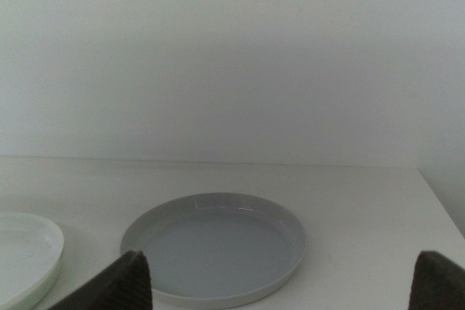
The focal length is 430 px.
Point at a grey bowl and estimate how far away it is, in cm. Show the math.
Position in the image: (219, 240)
Opposite edges: (121, 250), (303, 250)
Apparent span = 303 - 121 = 182 px
Real span ≈ 18.3 cm
Distance = focal length * real span / apparent span = 430 * 18.3 / 182 = 43.2 cm
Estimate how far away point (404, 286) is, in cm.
40.2
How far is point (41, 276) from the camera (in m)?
0.372
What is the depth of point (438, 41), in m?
0.570
